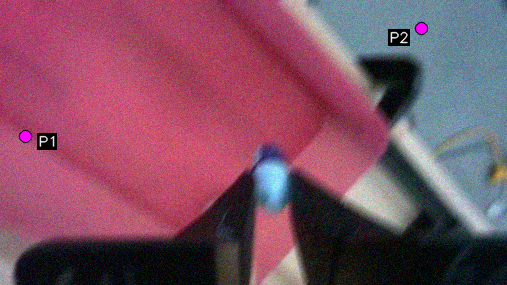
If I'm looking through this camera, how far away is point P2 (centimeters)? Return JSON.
{"answer_cm": 115.8}
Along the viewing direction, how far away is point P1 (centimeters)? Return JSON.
{"answer_cm": 18.6}
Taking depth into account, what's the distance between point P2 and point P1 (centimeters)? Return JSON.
{"answer_cm": 144.0}
